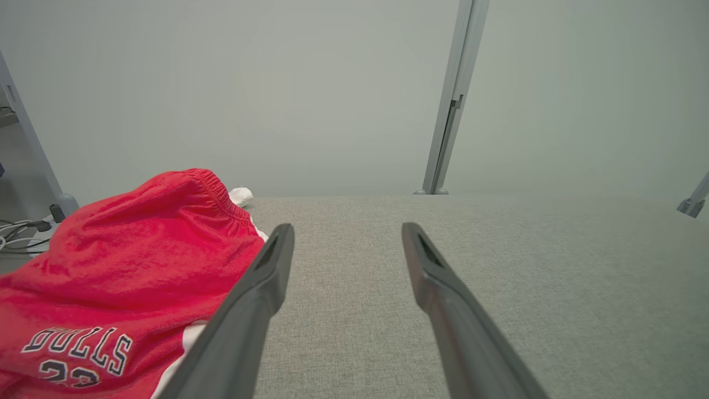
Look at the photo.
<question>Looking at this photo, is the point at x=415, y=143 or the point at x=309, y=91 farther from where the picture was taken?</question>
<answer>The point at x=415, y=143 is more distant.</answer>
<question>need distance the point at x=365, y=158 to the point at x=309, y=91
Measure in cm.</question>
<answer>It comes to 21.7 centimeters.</answer>
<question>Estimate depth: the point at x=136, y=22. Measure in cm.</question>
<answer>I'd estimate 51.8 centimeters.</answer>
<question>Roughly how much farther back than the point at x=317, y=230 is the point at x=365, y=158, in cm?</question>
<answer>37.6 centimeters more distance.</answer>
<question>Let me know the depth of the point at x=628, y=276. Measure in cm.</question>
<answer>Roughly 30.9 centimeters.</answer>
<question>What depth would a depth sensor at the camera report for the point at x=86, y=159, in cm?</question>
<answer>Approximately 63.6 centimeters.</answer>
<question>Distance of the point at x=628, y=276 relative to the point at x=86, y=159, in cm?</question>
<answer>Somewhere around 105.7 centimeters.</answer>
